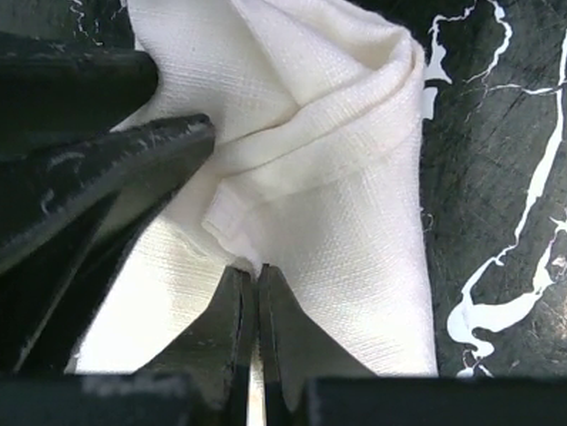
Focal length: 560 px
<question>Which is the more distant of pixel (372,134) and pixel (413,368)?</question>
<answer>Pixel (413,368).</answer>
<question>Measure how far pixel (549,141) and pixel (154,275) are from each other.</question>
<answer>Approximately 0.107 m.</answer>
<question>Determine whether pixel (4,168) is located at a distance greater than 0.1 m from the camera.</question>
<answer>No.</answer>
